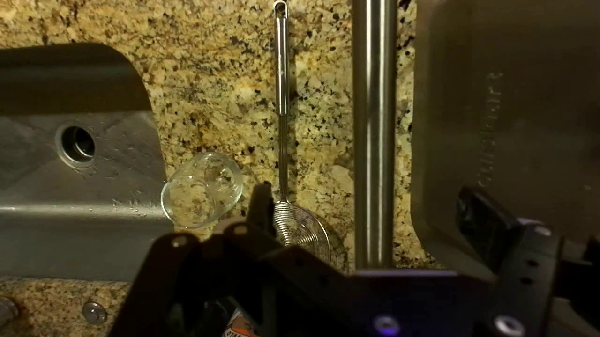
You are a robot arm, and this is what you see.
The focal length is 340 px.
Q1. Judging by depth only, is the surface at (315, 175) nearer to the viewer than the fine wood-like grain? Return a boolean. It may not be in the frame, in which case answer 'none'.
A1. none

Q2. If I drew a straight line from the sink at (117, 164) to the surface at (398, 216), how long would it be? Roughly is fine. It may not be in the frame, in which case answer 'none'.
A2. About 67 centimeters

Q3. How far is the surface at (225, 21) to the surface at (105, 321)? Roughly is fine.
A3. About 60 centimeters

